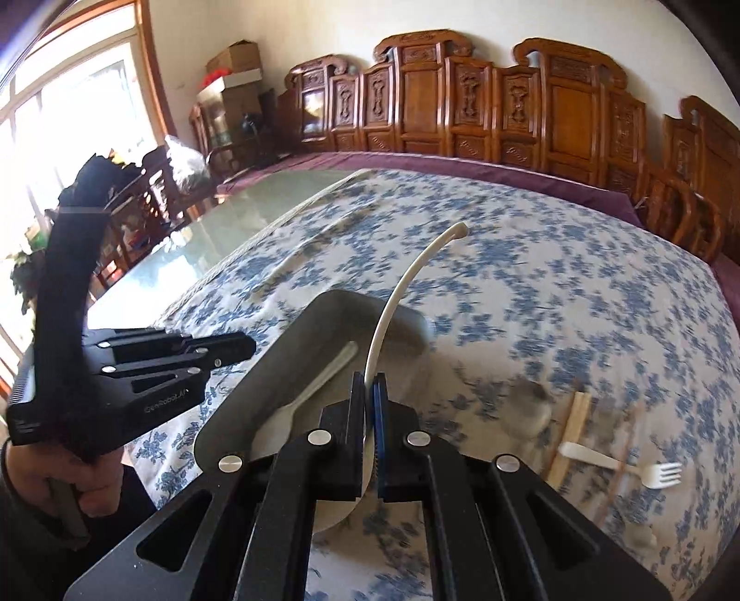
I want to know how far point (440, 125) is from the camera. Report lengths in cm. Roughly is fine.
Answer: Around 108cm.
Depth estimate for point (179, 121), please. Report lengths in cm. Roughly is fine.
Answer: I'd estimate 134cm.
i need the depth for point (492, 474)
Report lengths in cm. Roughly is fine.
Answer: I'd estimate 6cm.
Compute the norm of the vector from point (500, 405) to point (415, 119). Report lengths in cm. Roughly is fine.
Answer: Around 136cm.
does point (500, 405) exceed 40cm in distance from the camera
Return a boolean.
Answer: false
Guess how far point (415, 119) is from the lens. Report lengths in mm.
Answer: Estimated at 1124mm.
